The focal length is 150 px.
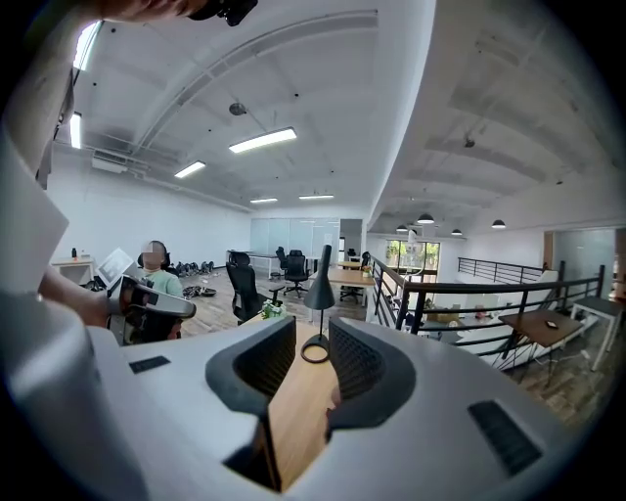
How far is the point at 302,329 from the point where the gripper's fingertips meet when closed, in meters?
0.846

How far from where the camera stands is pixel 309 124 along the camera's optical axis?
7.895 ft

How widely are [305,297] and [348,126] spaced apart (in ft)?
10.574

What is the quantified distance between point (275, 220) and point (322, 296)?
5762mm

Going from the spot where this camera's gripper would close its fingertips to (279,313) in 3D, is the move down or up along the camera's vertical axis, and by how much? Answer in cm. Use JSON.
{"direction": "down", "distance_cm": 30.8}

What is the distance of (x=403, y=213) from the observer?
5585 mm

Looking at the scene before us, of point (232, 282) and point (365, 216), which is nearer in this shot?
point (232, 282)

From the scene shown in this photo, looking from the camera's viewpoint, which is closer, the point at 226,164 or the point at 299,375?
the point at 299,375

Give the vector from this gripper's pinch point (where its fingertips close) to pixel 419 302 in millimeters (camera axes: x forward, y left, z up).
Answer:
(913, -869, -409)

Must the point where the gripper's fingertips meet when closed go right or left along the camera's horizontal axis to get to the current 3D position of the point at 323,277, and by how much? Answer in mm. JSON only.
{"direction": "right", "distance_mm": 45}

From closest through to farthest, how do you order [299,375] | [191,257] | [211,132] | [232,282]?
[299,375], [232,282], [211,132], [191,257]

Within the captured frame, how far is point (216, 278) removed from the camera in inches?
163.65

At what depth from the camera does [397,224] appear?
5764 mm

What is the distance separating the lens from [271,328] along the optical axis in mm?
81

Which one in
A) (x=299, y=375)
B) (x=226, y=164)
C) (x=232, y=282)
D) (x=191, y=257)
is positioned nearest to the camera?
(x=299, y=375)

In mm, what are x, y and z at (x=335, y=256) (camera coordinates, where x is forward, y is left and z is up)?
(5573, -782, -381)

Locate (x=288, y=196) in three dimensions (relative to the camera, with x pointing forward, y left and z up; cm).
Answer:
(582.8, 109.7, 209.8)

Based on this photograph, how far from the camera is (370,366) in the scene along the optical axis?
6.2 centimetres

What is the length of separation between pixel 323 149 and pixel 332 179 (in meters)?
1.657

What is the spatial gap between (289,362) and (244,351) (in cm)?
4.5

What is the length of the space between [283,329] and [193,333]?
8.053 ft

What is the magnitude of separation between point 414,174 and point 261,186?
212.79 inches

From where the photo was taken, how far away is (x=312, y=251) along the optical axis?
5661 millimetres

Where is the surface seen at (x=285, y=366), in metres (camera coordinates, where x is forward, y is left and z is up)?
(0.080, 0.019, -0.078)

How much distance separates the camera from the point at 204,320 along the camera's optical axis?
185.6 centimetres

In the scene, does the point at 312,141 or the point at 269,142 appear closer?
the point at 269,142

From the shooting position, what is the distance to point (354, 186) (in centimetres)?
513.4
